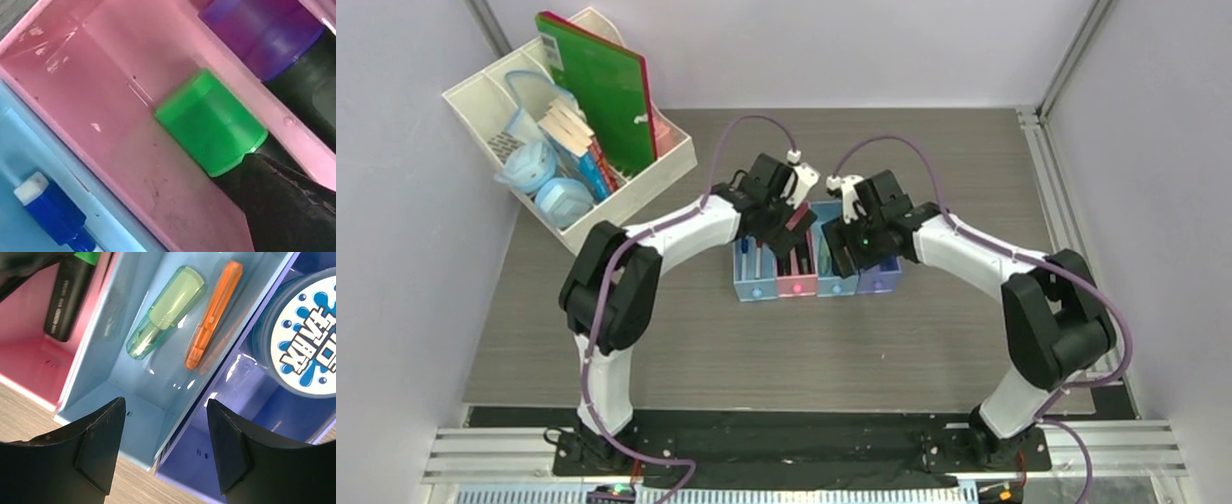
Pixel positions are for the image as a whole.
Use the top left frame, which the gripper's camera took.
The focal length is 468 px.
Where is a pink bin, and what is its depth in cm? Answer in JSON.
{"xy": [90, 24], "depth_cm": 17.8}
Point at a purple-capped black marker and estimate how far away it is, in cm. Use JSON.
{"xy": [328, 83], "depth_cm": 15.3}
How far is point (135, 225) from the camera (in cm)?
12.2
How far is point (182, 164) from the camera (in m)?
0.165
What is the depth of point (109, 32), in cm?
17.7
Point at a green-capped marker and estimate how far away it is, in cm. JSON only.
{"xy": [212, 123], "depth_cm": 16.6}
